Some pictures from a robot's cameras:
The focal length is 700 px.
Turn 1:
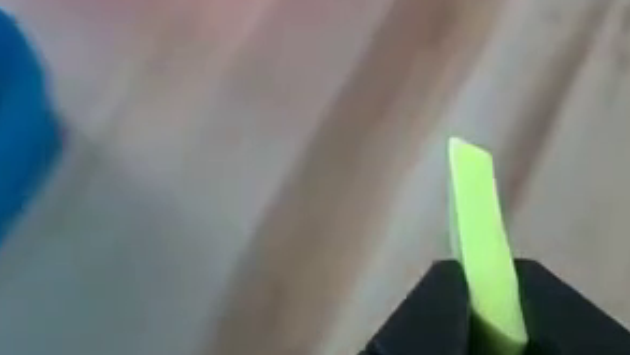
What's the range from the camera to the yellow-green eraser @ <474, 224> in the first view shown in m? 0.105 meters
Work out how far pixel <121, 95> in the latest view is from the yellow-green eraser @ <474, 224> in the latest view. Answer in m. 0.214 meters
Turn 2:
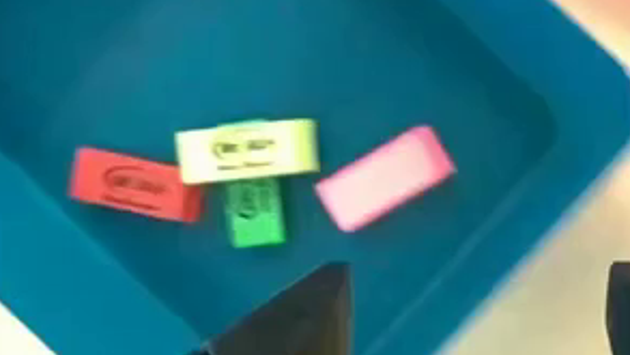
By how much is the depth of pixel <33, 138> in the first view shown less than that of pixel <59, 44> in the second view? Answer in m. 0.054 meters
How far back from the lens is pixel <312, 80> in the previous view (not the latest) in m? 0.294 meters
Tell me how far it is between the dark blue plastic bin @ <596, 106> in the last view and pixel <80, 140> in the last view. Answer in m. 0.203 meters
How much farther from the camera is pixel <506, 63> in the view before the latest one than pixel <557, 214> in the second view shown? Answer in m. 0.078 meters
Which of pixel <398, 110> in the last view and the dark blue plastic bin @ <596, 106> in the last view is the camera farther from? pixel <398, 110> in the last view
